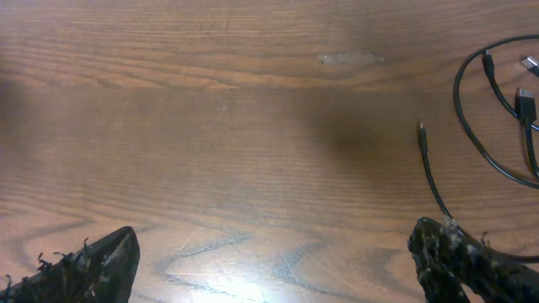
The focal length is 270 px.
How far does the plug seen at (525, 101) sit to either side of the jaws? Answer in m.
0.287 to the right
The plug seen at (525, 101): how far in front of the fingers, along the direction the hand points? Answer in m.
0.229
